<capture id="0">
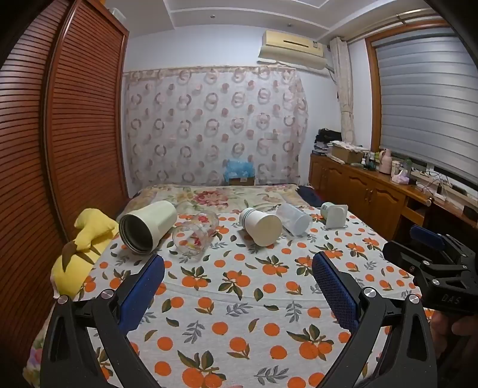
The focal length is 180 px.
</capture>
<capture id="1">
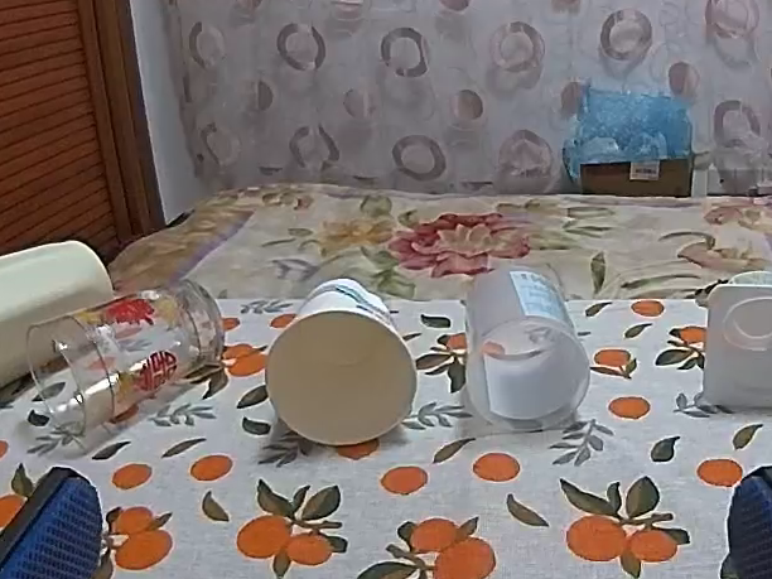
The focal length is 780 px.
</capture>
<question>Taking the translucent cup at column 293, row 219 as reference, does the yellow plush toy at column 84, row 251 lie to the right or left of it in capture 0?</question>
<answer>left</answer>
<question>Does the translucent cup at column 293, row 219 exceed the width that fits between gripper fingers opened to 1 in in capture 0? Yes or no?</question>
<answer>yes</answer>
